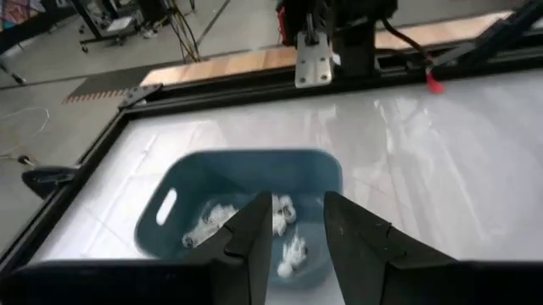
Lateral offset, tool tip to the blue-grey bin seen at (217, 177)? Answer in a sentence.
Taken left-right from the claw, the blue-grey bin is located 6.5cm left.
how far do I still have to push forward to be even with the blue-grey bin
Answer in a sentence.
The blue-grey bin lies ahead of the gripper tips, along the gripper axis, by 14.4cm.
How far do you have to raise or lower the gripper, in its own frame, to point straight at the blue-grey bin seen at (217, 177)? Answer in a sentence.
In the tool frame, the vertical correction needed to align with the blue-grey bin seen at (217, 177) is 5.5cm down.
